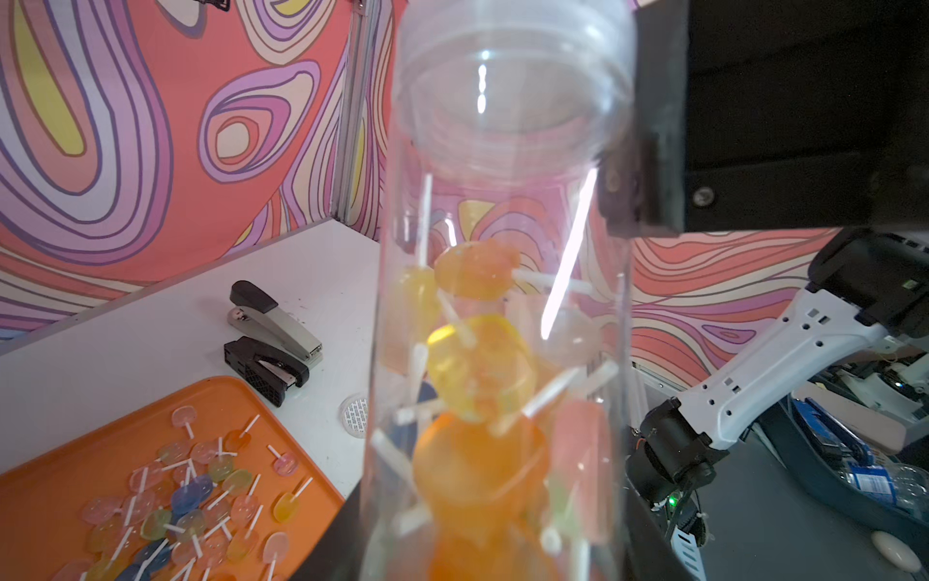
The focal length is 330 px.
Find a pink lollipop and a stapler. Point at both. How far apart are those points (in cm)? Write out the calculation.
Pink lollipop: pixel (185, 414), depth ≈ 36.0 cm
Stapler: pixel (269, 368), depth ≈ 42.1 cm
Offset in the image plane ≈ 6.6 cm
Depth offset = 42.1 − 36.0 = 6.1 cm
Total distance = √(offset in the image plane² + depth offset²) = √(6.6² + 6.1²) = 9.0 cm
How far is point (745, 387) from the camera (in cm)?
36.0
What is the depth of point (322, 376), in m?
0.46
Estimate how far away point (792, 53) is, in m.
0.08
